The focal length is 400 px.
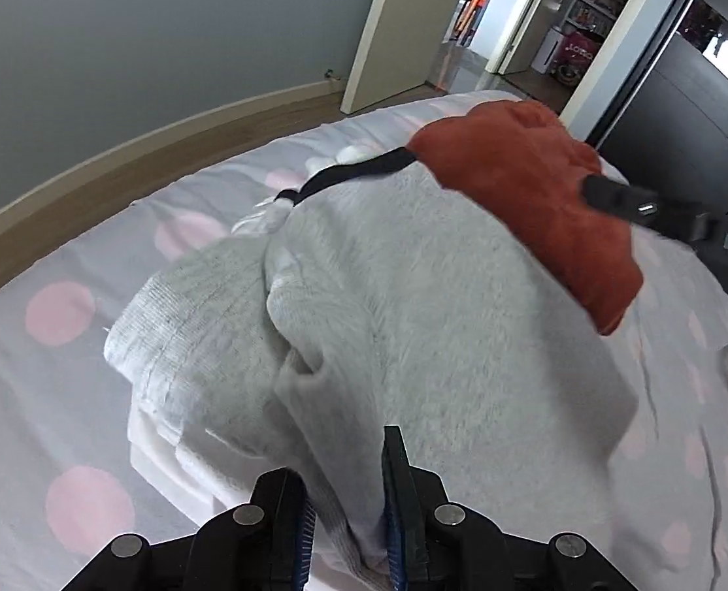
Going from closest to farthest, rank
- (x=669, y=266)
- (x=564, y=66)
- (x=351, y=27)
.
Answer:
(x=669, y=266) → (x=351, y=27) → (x=564, y=66)

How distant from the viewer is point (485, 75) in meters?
2.51

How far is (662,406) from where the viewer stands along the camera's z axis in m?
0.42

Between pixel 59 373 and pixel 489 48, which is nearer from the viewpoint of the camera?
pixel 59 373

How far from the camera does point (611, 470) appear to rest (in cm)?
34.2

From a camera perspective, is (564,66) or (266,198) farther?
(564,66)

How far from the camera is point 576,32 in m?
2.82

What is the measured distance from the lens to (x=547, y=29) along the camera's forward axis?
8.988ft

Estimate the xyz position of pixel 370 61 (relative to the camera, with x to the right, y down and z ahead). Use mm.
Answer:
(32, -892, 1340)

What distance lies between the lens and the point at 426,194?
0.694 ft

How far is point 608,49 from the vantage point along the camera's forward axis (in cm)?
127.7

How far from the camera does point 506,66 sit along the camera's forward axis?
2.62m

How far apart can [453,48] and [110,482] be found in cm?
325.2

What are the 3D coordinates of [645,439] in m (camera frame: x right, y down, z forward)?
(0.351, 0.165, 0.382)

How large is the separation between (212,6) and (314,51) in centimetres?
49.3

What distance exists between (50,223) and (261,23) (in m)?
0.87

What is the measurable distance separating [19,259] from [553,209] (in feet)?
3.92

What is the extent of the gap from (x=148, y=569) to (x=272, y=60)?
1.45m

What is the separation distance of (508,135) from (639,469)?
391mm

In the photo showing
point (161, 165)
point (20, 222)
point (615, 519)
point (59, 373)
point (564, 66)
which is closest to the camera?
point (59, 373)

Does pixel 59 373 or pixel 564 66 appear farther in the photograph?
pixel 564 66

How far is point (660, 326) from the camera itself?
20.52 inches

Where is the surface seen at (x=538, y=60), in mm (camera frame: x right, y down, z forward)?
(1666, -2271, 3096)
